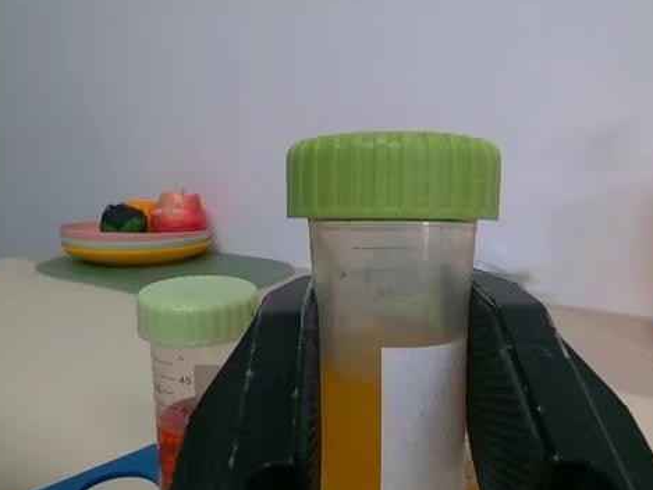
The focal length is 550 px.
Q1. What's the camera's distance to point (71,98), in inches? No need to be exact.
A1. roughly 34in

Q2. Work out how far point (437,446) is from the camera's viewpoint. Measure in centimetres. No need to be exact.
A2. roughly 9cm

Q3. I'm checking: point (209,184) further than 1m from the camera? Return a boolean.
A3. false

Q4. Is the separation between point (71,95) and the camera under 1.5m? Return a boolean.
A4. true

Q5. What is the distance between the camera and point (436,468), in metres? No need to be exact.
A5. roughly 0.09m

